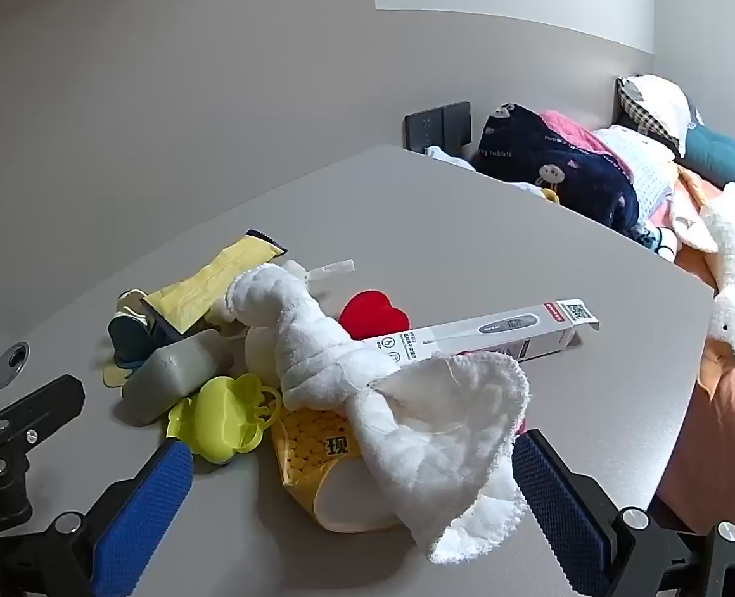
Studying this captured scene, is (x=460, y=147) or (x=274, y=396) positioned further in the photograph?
(x=460, y=147)

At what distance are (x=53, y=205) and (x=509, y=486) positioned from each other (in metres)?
0.438

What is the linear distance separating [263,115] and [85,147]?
0.210 meters

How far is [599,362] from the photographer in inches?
9.53

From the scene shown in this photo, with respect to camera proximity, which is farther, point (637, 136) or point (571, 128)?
point (637, 136)

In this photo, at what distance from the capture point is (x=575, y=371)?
239mm

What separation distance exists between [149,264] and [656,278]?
1.732ft

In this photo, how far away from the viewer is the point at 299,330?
18.8cm

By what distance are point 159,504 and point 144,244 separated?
0.386 m

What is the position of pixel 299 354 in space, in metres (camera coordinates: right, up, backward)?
(-0.033, -0.027, -0.186)

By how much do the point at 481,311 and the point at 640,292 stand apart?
0.538 feet

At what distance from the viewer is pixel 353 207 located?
42.1 centimetres

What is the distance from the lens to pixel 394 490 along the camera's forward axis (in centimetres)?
13.1

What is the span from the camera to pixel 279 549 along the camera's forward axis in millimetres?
167

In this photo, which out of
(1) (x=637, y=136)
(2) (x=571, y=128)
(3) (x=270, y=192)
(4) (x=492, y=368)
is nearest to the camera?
(4) (x=492, y=368)

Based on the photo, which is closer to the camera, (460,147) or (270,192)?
(270,192)

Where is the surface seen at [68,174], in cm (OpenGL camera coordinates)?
(-29.2, 13.1, -28.8)

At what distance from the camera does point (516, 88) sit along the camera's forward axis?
2.428 feet

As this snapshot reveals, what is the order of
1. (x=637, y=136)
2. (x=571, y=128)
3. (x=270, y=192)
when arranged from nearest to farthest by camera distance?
1. (x=270, y=192)
2. (x=571, y=128)
3. (x=637, y=136)

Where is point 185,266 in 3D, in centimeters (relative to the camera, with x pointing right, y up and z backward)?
(-18.4, 3.5, -36.5)

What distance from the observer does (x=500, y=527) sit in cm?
13.1

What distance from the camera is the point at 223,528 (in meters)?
0.175

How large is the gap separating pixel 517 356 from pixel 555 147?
490mm
